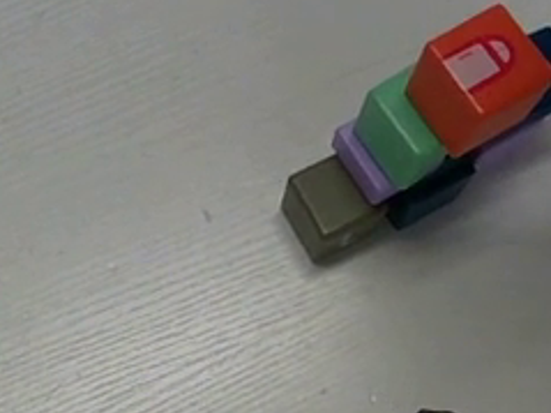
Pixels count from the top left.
> If a line-scan sensor read this frame column by column starting from the left edge, which would it capture first, the dark olive-grey block at pixel 330,215 or the blue block at pixel 413,204?
A. the dark olive-grey block B. the blue block
A.
> If a crop mistakenly cut the green block at pixel 393,128 out of the photo, which half was kept, right or left?
A. left B. right
A.
> To shift the view from the blue block at pixel 413,204 toward the dark olive-grey block at pixel 330,215, should the camera pan right or left?
A. left B. right
A.
> Trimming one side off the image so that the green block at pixel 393,128 stays in, which side goes, the left or right?
A. right B. left
B.
